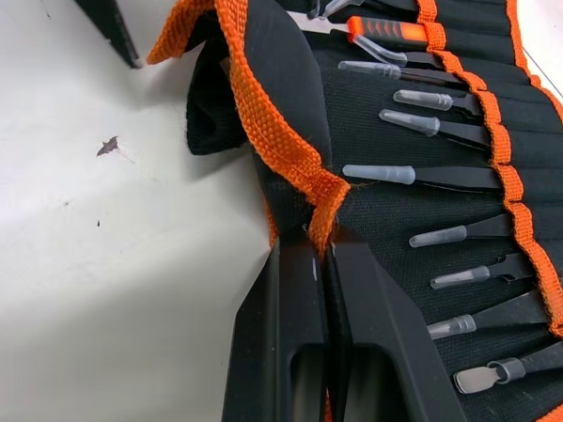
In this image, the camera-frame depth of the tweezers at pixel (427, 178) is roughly 4.9 inches.
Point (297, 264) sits 2.8 inches from the camera.
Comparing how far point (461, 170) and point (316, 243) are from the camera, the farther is point (461, 170).
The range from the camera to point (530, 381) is 4.1 inches.
